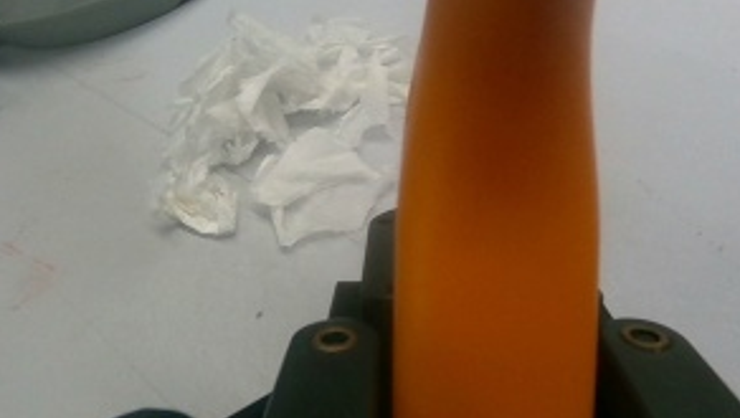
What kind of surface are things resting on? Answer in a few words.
A pale grey, slightly marked surface
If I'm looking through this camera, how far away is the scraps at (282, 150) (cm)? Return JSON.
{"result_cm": 26.4}
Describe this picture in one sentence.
A smooth orange gripper finger with dark mounting parts at its base stands in front of a loose pile of torn, crumpled white scraps, with part of a grey-green rounded object at the top left.
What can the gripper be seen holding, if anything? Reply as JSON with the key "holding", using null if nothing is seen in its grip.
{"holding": null}
